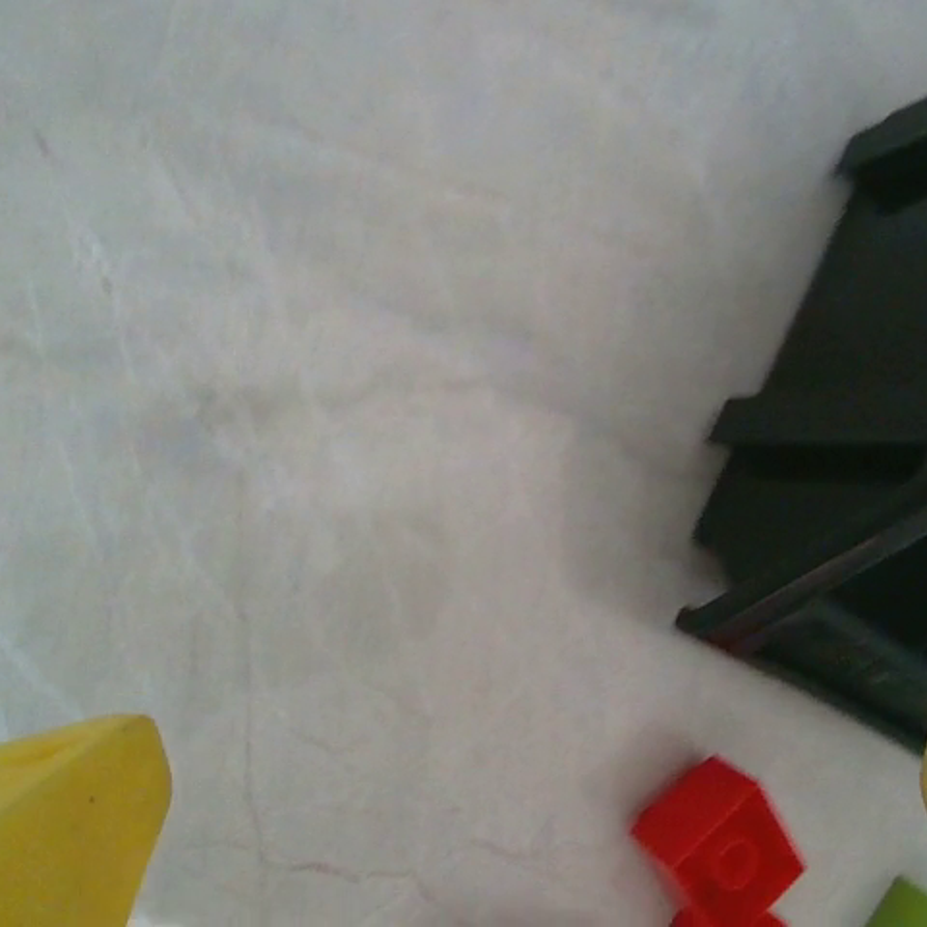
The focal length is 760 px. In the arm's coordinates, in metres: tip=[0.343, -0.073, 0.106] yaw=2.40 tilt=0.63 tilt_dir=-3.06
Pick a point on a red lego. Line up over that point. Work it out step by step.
Red lego: pixel (717, 841)
Spot straight below the gripper: (370, 619)
Error right in the image ≈ 0.082 m
Error up in the image ≈ -0.061 m
Image right, in the arm's axes = (cos(yaw), sin(yaw)) = (cos(2.40), sin(2.40)) = (-0.737, 0.675)
Image up, in the arm's axes = (-sin(yaw), cos(yaw)) = (-0.675, -0.737)
Move = error right × image right + error up × image up = 0.082 × (-0.737, 0.675) + (-0.061) × (-0.675, -0.737) = (-0.019, 0.100) m
Goal = tip + move = (0.343, -0.073) + (-0.019, 0.100) = (0.324, 0.027) m
Distance to move = √((-0.019)² + 0.100²) = 0.102 m
Lined up before moving (within 0.02 m)? 0.102 ≥ 0.02, so no
